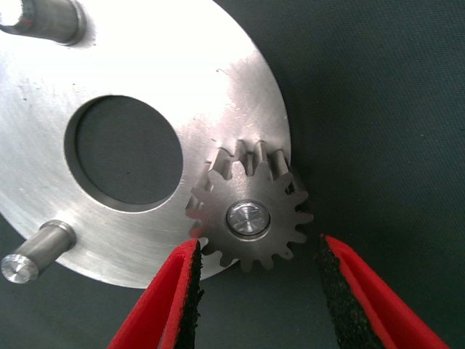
Measured point to point, the carrier pin and the disc are 59 millimeters apart.
The width of the carrier pin is 14 millimeters.
In this image, the depth of the disc is roughly 100 millimeters.
